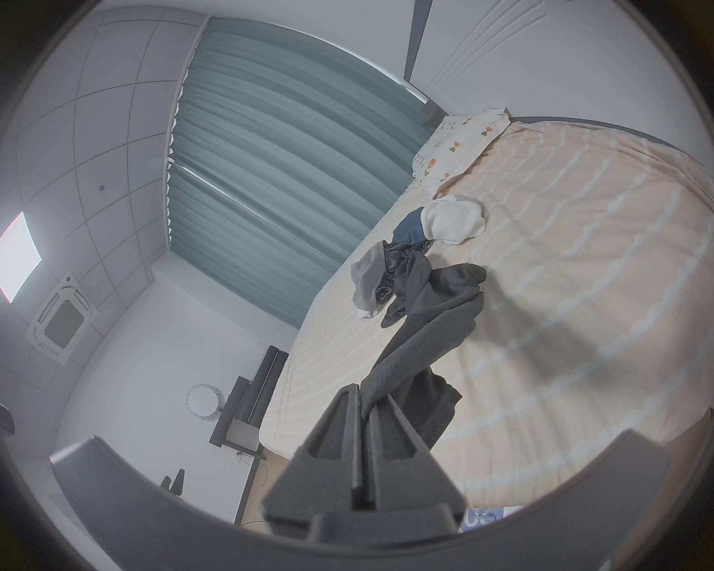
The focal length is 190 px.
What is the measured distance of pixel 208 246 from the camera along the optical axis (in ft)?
7.56

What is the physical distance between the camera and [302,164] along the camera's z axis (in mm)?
1488

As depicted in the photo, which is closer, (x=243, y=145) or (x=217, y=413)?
(x=243, y=145)

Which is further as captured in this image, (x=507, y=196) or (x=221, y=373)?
(x=221, y=373)

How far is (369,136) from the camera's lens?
1.28 metres

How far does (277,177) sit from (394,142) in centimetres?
108.4

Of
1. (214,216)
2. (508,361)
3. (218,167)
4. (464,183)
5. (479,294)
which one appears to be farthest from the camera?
(214,216)

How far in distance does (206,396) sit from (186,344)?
33.41 inches

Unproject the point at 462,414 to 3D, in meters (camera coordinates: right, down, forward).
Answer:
(0.150, 0.182, 0.220)

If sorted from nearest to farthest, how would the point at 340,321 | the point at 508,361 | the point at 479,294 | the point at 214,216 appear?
the point at 508,361 → the point at 479,294 → the point at 340,321 → the point at 214,216

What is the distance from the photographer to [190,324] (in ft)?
8.12

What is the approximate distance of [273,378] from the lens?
100.63 inches

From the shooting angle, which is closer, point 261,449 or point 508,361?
point 508,361

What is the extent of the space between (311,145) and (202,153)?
1.28 m

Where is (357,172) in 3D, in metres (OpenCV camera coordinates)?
(0.014, -0.954, 1.481)

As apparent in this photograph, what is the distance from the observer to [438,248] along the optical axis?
0.52 metres

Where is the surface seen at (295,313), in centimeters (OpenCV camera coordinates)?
(-93.9, 42.6, 290.9)

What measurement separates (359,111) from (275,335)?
309.6 cm

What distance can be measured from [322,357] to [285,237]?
1.58m

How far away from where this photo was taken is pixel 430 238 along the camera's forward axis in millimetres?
482

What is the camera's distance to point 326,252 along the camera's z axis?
2076mm

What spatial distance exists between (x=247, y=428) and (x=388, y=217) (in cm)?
314.8

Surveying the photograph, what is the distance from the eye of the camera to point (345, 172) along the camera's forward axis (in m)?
1.50
